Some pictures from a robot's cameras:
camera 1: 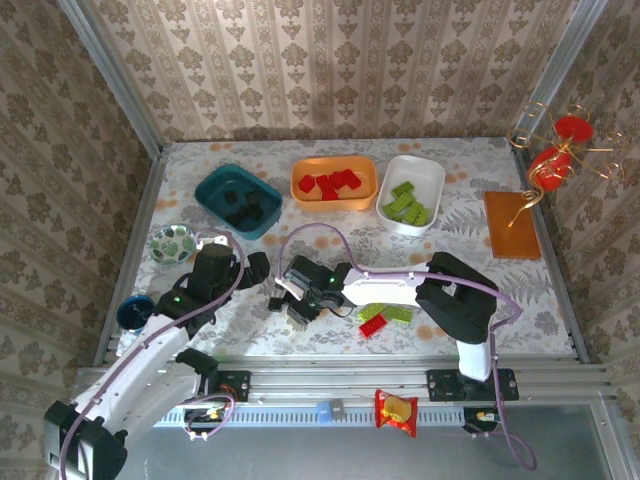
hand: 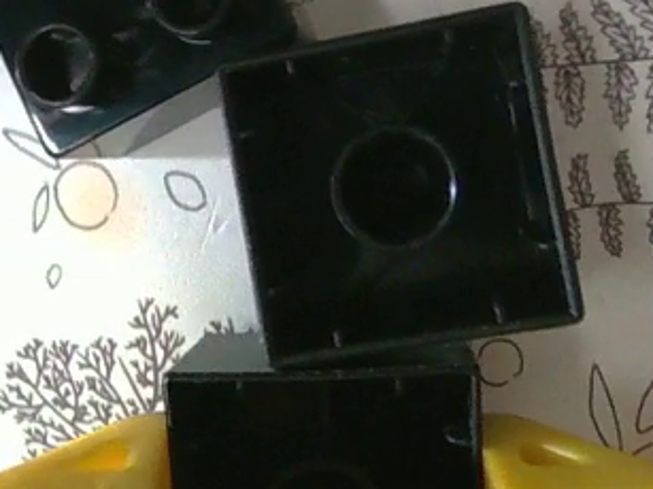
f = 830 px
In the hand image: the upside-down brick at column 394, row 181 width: 3.1 cm
